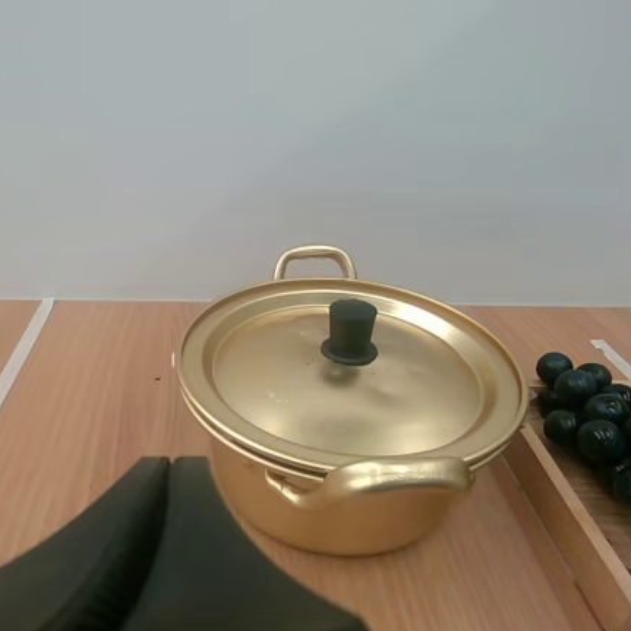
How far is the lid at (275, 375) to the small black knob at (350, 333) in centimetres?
My estimate is 4.1 centimeters.
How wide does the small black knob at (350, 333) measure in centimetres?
That'd be about 2.1 centimeters.
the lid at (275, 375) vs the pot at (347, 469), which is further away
The lid, by depth.
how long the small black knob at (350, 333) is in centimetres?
3.3 centimeters, roughly.
